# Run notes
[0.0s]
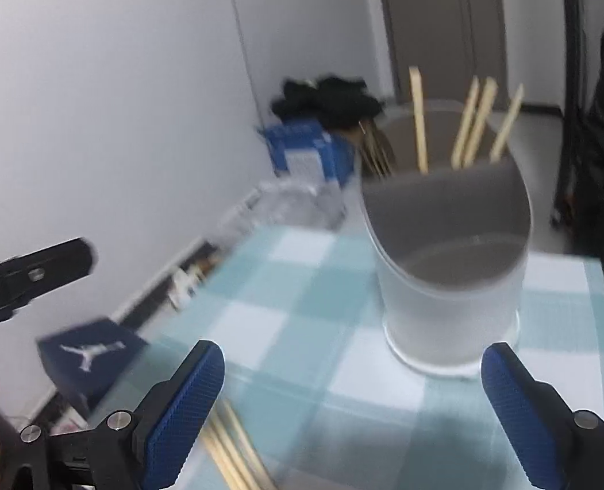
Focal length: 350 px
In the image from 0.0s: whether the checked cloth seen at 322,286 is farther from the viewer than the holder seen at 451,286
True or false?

true

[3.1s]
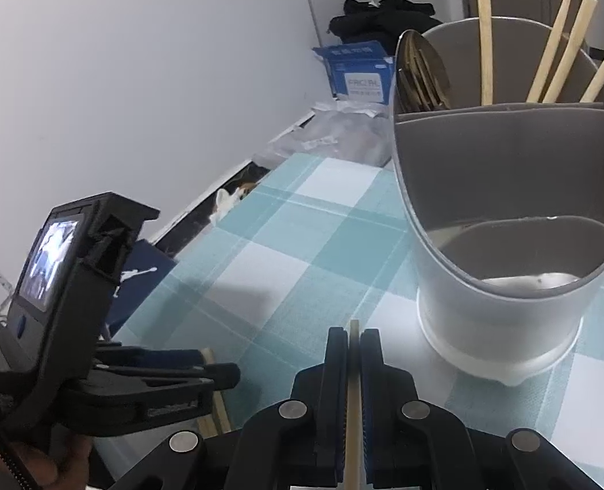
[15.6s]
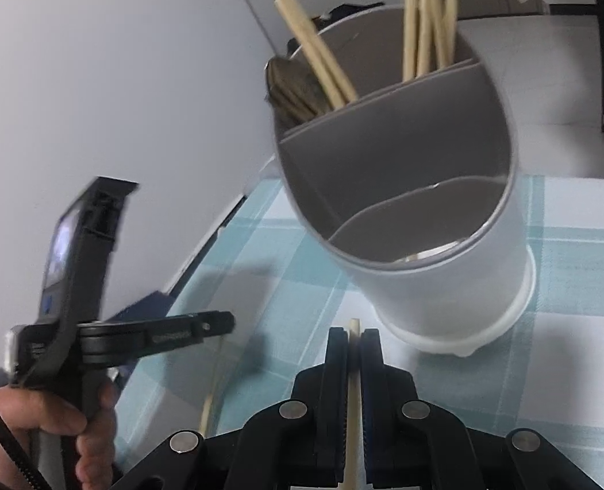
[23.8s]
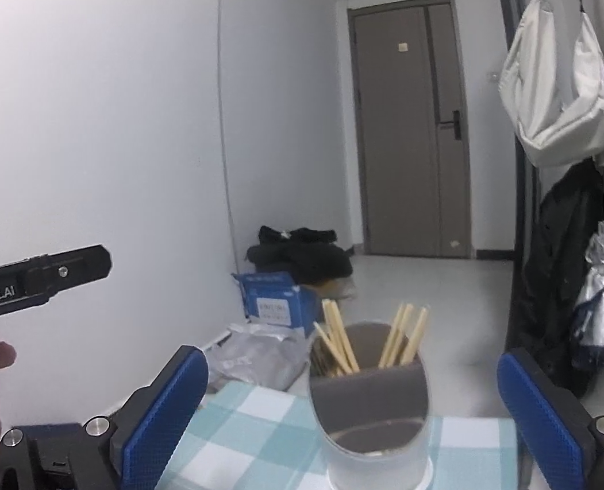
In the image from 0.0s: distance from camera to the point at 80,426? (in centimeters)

~73.2 cm

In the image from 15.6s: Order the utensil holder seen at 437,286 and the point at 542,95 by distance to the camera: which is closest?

the utensil holder seen at 437,286

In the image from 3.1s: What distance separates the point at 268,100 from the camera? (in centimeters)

~115.1 cm

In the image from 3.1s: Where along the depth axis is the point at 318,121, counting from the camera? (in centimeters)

~114.7 cm

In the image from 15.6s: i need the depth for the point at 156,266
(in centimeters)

~102.9 cm

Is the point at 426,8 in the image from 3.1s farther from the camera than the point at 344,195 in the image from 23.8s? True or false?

false

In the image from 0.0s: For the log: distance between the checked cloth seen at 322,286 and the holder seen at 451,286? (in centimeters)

~18.6 cm

